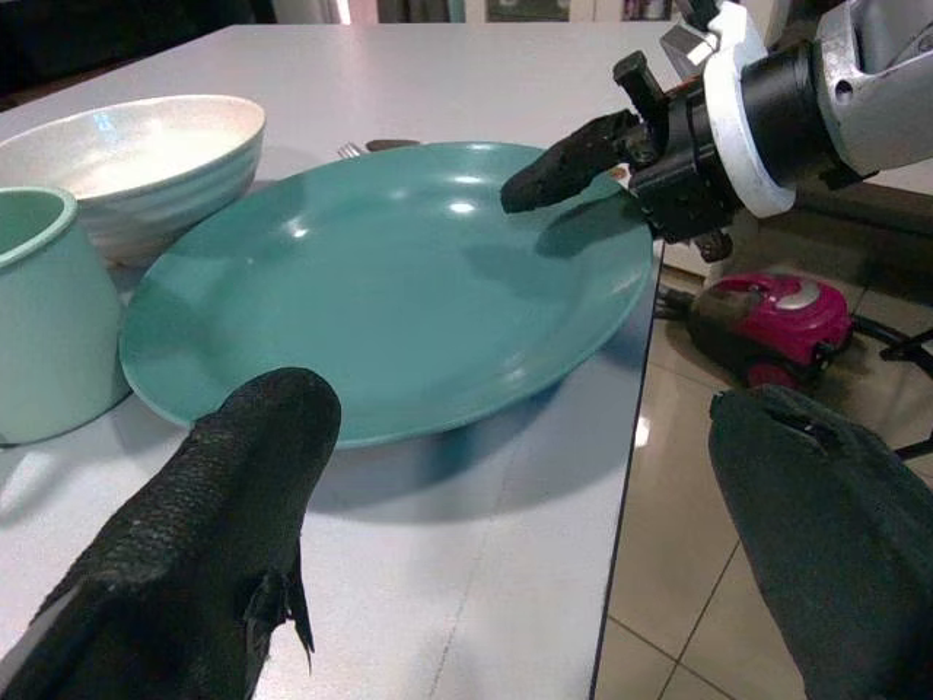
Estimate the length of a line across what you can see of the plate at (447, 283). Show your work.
Physical size ≈ 22.5 cm
Endpoints: (121, 349), (650, 243)
Size in the image = sqrt((650 - 121)^2 + (349 - 243)^2) = 540 px
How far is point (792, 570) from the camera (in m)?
0.07
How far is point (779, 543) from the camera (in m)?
0.08
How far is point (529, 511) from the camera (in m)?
0.20
